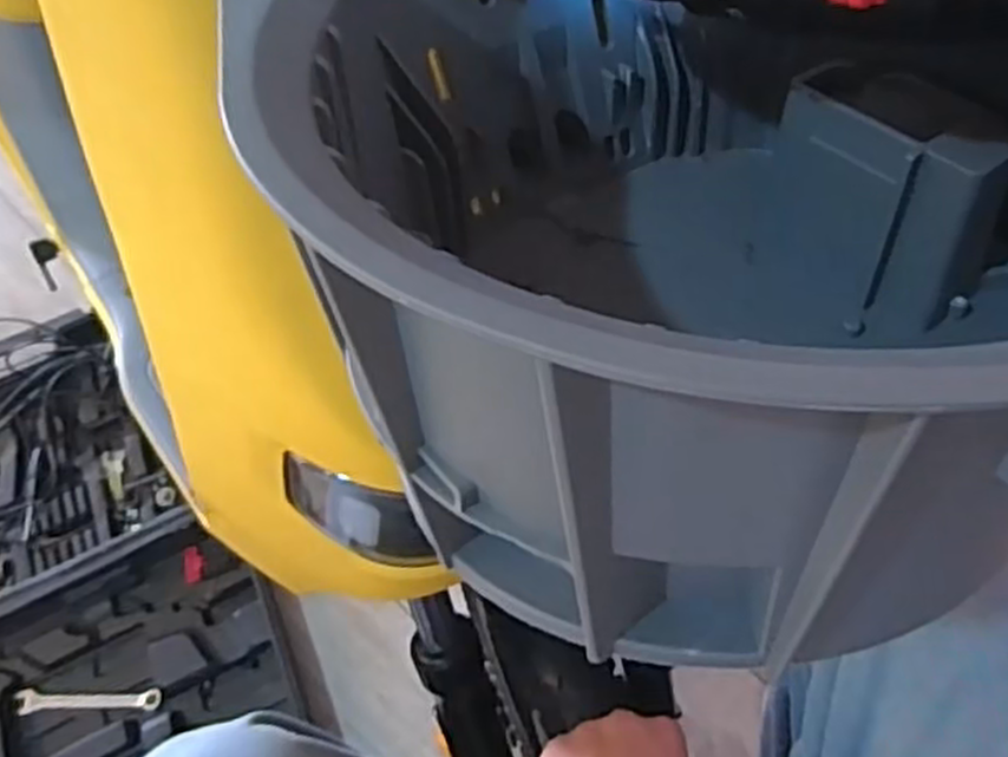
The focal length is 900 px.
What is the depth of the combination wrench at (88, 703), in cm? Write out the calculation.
Edges: (14, 702), (161, 702)
Actual span parallel to the image plane ~ 15.1 cm
Span in the image = 161 - 14 = 147 px
Distance = focal length * actual span / span in the image = 900 * 15.1 / 147 = 92.4 cm
